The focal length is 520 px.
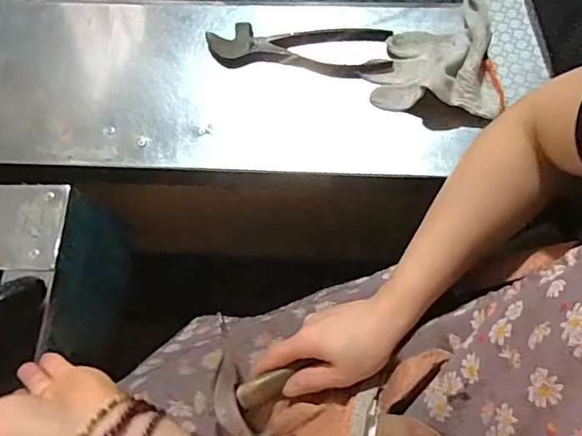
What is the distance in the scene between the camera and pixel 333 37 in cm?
55.5

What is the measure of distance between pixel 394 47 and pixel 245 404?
38.5 centimetres

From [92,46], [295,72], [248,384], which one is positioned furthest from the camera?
[92,46]

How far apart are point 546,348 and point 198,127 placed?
394 mm

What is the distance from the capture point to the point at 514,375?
1.015 feet

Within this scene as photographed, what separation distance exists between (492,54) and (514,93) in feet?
0.16

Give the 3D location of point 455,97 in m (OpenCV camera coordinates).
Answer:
(0.161, -0.119, 0.489)

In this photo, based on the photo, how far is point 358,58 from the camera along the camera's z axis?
0.54 metres

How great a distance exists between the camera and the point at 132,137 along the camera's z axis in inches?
21.77

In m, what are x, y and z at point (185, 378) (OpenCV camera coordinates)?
(-0.101, 0.155, 0.515)

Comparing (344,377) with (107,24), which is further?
(107,24)

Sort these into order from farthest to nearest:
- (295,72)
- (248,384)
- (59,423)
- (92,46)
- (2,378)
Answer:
(92,46) > (295,72) > (248,384) > (2,378) > (59,423)

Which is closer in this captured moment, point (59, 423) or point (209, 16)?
point (59, 423)

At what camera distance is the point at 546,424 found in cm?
29.1

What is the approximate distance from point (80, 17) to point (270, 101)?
0.27m

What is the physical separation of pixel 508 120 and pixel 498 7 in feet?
0.66

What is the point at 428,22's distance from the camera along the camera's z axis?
0.54 m

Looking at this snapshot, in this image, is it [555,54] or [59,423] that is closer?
[59,423]

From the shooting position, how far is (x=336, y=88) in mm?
536

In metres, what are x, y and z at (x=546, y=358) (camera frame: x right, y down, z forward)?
(0.146, 0.080, 0.285)

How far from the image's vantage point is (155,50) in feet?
1.95

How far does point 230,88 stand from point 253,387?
1.003ft

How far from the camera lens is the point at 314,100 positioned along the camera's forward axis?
536mm
